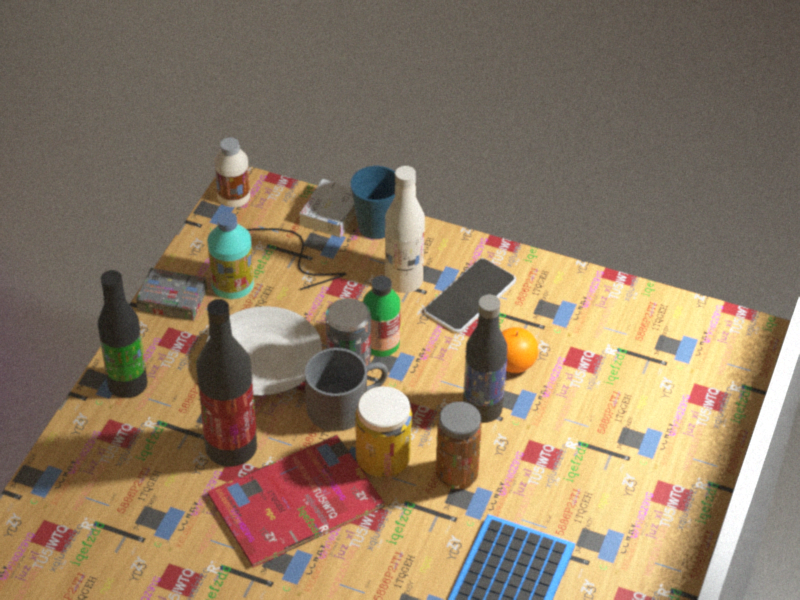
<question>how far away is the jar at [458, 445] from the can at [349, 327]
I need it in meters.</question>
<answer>About 0.26 metres</answer>
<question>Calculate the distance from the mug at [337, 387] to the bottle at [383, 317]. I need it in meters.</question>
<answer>About 0.13 metres</answer>
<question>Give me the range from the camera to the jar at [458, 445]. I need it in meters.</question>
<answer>About 2.52 metres</answer>
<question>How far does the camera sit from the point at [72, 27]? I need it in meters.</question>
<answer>About 4.32 metres</answer>
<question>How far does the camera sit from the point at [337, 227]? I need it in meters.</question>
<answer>About 2.92 metres</answer>
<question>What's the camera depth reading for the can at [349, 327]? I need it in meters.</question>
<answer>About 2.64 metres</answer>
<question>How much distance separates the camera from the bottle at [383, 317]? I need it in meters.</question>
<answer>About 2.70 metres</answer>
